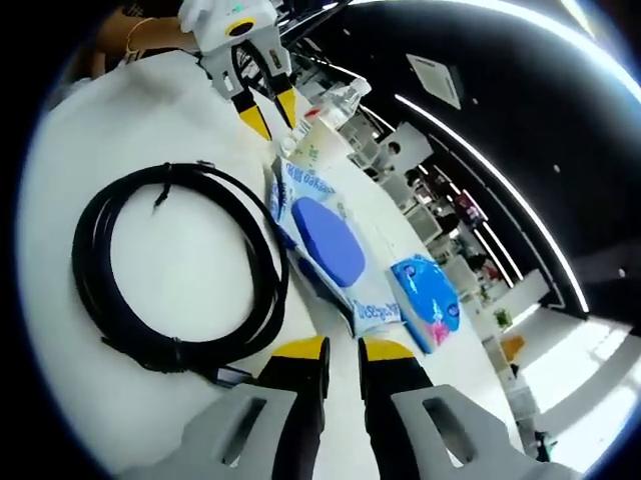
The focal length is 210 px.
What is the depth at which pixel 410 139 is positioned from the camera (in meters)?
4.059

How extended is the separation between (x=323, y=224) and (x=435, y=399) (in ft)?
0.639

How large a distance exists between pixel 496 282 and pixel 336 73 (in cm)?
603.3

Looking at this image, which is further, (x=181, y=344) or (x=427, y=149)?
(x=427, y=149)

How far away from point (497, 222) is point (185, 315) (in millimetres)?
4844

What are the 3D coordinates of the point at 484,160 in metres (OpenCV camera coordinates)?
(2.681, -1.530, 3.011)

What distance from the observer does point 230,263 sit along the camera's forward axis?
122 millimetres

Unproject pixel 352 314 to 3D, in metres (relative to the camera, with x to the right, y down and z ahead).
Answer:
(0.010, 0.050, 0.143)

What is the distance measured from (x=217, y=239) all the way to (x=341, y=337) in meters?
0.117

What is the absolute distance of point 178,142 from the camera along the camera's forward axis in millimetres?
142

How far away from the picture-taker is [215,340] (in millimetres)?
80

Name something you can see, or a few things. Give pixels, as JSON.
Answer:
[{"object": "coiled round cable", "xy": [175, 270]}]

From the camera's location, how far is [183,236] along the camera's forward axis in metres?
0.103

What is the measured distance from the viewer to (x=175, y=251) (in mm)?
93

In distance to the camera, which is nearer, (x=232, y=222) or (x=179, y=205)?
(x=179, y=205)

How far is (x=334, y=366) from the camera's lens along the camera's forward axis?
0.427ft

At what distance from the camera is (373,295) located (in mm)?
196

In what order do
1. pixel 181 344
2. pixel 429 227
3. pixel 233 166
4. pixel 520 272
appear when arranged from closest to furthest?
1. pixel 181 344
2. pixel 233 166
3. pixel 429 227
4. pixel 520 272
